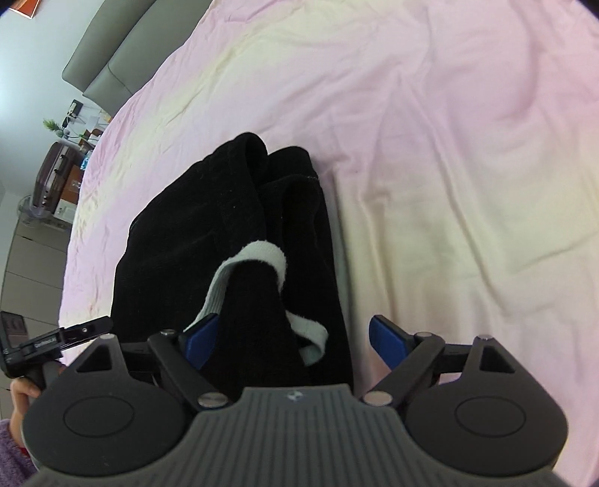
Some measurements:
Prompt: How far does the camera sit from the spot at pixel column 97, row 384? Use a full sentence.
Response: Measured from the camera, the spot at pixel column 97, row 384 is 5.1 centimetres away.

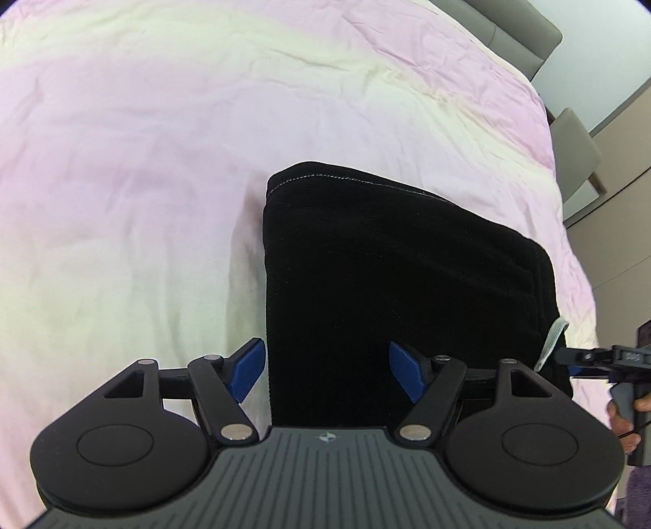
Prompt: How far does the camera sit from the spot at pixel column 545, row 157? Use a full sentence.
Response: Measured from the camera, the spot at pixel column 545, row 157 is 70.0 centimetres away.

